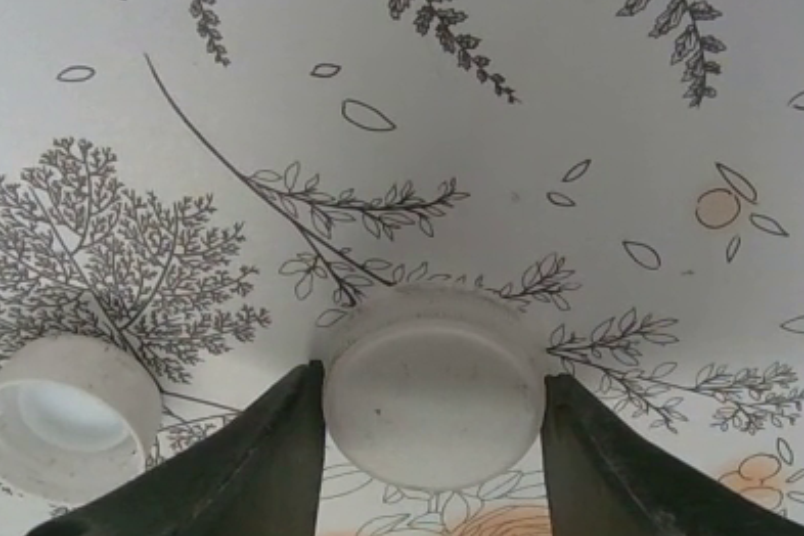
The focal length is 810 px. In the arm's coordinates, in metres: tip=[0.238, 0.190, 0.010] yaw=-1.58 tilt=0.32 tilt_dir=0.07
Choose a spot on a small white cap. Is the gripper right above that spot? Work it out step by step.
Small white cap: pixel (62, 424)
Going straight down, the gripper lands at: (432, 386)
Gap right in the picture ≈ -0.070 m
Gap up in the picture ≈ -0.008 m
Picture right, in the arm's axes = (cos(yaw), sin(yaw)) = (cos(-1.58), sin(-1.58)) = (-0.009, -1.000)
Picture up, in the arm's axes = (-sin(yaw), cos(yaw)) = (1.000, -0.009)
Move = gap right × picture right + gap up × picture up = -0.070 × (-0.009, -1.000) + (-0.008) × (1.000, -0.009) = (-0.007, 0.070) m
Goal = tip + move = (0.238, 0.190) + (-0.007, 0.070) = (0.231, 0.260) m
Length of the move = √((-0.007)² + 0.070²) = 0.070 m
Lined up (within 0.02 m)? 0.070 ≥ 0.02, so no
